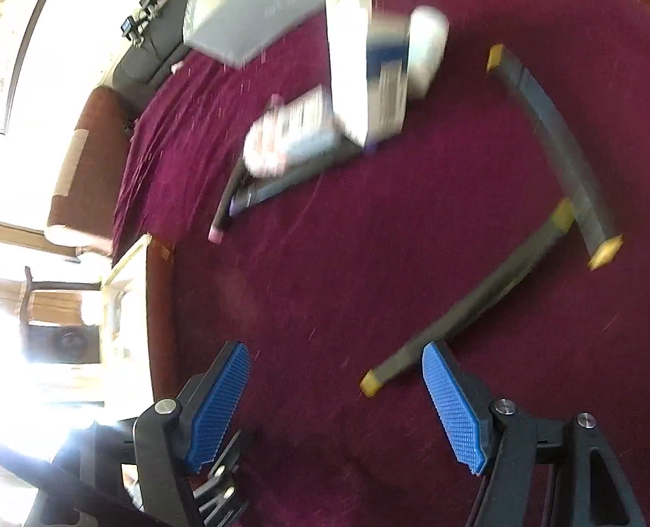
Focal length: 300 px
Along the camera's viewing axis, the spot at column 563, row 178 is 11.6 centimeters out.
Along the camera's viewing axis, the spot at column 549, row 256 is 11.9 centimeters out.
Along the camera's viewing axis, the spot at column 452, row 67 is 16.3 centimeters out.
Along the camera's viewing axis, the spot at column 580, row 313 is 10.5 centimeters out.
